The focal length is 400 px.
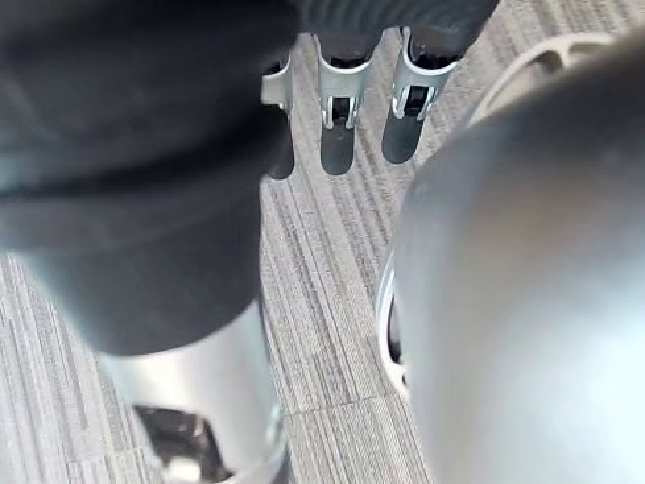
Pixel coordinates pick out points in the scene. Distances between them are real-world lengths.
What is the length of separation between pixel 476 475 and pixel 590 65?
0.258 ft

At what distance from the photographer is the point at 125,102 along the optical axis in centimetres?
3.9

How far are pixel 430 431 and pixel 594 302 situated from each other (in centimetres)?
3.9

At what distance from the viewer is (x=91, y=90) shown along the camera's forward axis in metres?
0.037

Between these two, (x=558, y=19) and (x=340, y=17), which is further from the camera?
(x=558, y=19)

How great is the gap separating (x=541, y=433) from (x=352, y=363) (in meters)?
0.612

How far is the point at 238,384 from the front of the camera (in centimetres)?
6.2

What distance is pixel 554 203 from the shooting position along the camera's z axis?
0.066m

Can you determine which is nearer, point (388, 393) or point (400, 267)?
point (400, 267)

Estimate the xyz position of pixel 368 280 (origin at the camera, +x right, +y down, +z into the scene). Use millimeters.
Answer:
(73, 62, 649)

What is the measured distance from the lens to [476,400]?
0.230 feet

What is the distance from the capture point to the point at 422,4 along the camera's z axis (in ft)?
0.220

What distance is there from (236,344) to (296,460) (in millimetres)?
727

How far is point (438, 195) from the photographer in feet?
0.311

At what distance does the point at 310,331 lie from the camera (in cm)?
68.6

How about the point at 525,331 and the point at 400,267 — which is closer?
the point at 525,331

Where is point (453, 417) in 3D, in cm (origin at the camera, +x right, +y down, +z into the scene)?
(2.4, 3.2, 7.4)

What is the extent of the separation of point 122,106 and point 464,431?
2.89 inches

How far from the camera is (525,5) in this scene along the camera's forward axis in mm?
578

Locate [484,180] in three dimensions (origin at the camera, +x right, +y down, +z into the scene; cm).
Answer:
(3.2, -1.2, 8.3)

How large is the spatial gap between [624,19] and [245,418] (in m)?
0.681

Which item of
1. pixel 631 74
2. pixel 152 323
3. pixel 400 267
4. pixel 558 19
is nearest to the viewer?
pixel 152 323

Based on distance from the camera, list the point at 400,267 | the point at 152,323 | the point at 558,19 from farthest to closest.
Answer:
the point at 558,19, the point at 400,267, the point at 152,323
